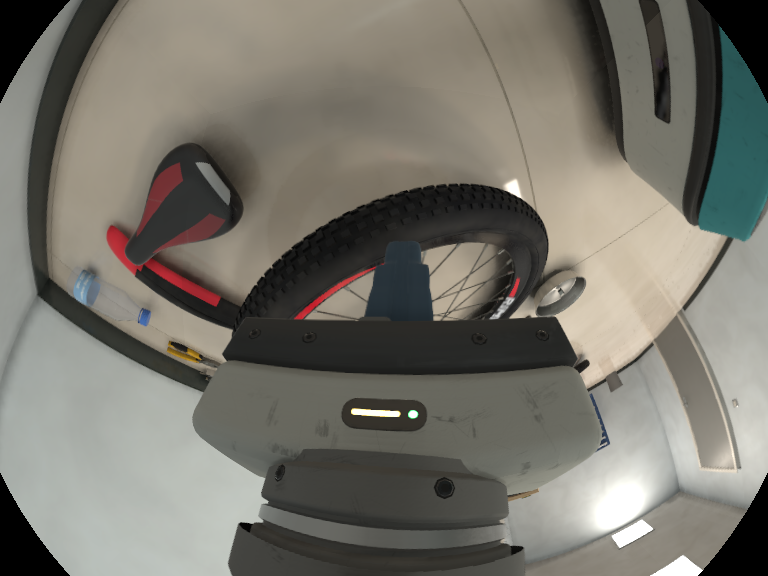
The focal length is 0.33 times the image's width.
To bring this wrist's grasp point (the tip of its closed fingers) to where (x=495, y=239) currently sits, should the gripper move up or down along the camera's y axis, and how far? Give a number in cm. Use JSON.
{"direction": "up", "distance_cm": 3.4}

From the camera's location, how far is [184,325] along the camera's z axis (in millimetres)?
444

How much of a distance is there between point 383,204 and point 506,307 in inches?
15.58

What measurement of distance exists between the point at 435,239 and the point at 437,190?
0.151ft

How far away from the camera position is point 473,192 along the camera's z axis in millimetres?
206

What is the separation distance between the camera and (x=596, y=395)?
9.299ft

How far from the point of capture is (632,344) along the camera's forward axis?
1.529 m

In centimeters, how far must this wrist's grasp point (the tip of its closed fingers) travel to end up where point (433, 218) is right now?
5.2

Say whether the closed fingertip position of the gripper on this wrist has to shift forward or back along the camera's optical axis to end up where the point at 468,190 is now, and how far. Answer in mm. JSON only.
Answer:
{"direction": "forward", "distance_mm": 41}

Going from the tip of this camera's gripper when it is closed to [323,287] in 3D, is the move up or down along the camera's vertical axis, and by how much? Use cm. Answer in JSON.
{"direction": "down", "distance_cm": 2.1}

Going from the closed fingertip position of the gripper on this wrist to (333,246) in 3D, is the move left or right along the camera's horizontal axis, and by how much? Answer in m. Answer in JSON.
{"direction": "left", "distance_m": 0.050}

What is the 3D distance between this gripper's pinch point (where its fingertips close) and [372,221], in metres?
0.043

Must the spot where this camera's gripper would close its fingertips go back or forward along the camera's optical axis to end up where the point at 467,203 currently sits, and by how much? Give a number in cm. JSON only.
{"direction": "forward", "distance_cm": 3.7}

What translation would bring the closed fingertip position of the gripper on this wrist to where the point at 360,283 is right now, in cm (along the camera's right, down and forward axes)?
(-5.2, 1.3, 26.7)

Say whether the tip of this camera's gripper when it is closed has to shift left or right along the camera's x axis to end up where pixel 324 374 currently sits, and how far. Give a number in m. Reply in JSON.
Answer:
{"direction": "left", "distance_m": 0.028}

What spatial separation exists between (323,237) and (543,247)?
0.958ft

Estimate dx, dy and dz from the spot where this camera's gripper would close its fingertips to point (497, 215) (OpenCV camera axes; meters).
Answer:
(0.092, -0.046, 0.053)

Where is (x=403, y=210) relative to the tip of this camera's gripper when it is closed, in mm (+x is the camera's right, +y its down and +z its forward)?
(2, -38, 26)

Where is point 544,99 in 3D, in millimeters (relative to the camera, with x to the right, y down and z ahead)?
(204, -239, 218)

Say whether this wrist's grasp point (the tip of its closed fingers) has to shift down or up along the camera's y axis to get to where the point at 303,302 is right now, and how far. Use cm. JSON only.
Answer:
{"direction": "down", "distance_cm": 3.3}
